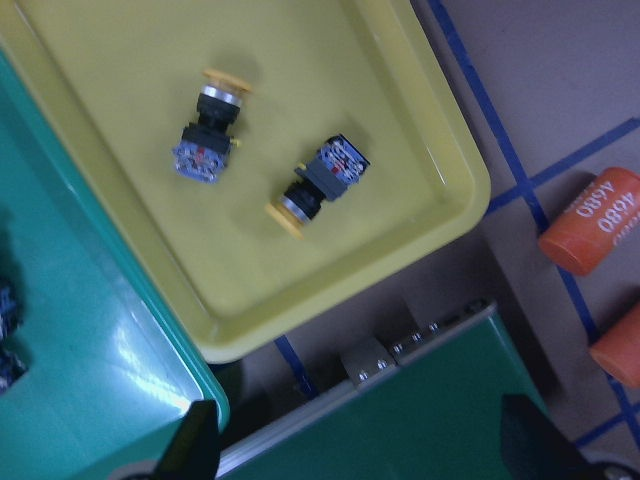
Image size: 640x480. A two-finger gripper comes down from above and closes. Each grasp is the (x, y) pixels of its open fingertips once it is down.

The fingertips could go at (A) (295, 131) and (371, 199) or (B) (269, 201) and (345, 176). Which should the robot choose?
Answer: A

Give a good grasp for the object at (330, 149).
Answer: [[286, 155], [338, 211]]

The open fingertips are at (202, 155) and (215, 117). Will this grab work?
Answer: No

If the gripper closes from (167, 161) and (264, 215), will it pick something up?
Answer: No

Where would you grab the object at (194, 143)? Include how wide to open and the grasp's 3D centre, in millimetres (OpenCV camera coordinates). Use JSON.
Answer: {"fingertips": [[174, 122], [246, 152]], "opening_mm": 55, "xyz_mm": [-81, -75, 338]}

